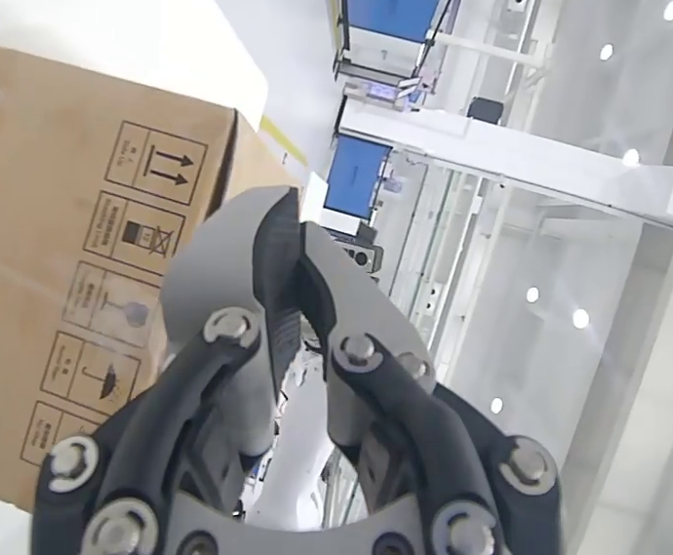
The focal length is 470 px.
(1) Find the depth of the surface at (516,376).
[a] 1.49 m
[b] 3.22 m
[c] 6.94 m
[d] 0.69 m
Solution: c
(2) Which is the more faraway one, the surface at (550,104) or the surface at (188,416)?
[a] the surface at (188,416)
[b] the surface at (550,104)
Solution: b
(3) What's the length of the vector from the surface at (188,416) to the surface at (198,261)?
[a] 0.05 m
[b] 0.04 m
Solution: b
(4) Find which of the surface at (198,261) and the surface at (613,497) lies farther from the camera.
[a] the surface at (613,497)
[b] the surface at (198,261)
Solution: a
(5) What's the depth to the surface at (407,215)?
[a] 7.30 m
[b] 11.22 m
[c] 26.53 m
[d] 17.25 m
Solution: a
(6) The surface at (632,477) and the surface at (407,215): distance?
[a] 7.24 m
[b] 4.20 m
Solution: b
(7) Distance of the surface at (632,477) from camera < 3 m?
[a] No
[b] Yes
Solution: a
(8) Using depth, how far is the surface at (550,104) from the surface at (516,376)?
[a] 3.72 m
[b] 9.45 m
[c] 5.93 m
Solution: a
